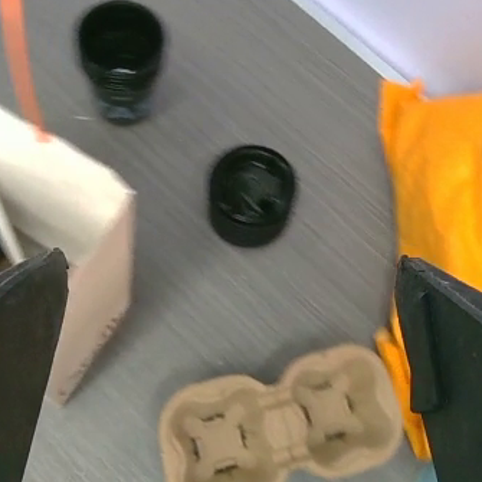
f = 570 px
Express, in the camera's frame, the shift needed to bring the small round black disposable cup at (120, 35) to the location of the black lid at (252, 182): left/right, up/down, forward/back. right 13.9 centimetres, down 15.5 centimetres, back 1.8 centimetres
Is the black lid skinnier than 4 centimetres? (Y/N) N
